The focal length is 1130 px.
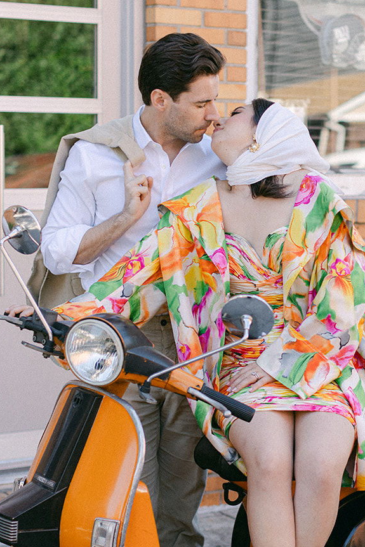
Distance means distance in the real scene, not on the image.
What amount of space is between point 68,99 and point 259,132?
1835 mm

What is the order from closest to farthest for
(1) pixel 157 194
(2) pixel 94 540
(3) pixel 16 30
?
(2) pixel 94 540
(1) pixel 157 194
(3) pixel 16 30

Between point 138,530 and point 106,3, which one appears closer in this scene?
point 138,530

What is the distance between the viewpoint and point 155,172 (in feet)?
11.7

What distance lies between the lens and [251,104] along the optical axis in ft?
11.2

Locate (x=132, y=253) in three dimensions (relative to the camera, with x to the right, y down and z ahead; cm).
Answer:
(-14, -6, 327)

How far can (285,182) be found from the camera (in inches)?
129

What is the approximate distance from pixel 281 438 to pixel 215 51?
1220 mm

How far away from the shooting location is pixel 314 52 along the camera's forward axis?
558 centimetres

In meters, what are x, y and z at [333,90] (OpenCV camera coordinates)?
(0.76, -0.91, 5.65)

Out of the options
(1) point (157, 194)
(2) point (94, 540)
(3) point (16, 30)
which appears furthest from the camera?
(3) point (16, 30)

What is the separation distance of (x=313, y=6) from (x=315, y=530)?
129 inches

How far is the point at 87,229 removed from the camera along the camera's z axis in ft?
11.2

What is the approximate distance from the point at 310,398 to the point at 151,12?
7.80 ft

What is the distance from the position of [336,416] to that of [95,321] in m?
0.74

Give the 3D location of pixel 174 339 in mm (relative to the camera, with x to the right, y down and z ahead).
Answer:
(-25, 201, 3430)

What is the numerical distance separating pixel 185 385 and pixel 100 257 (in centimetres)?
82

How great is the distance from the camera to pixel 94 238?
133 inches

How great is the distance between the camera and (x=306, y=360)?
3154 mm

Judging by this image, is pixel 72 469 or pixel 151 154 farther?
pixel 151 154

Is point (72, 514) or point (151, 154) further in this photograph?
point (151, 154)

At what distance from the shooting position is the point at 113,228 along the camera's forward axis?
336 cm

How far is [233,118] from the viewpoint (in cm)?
338
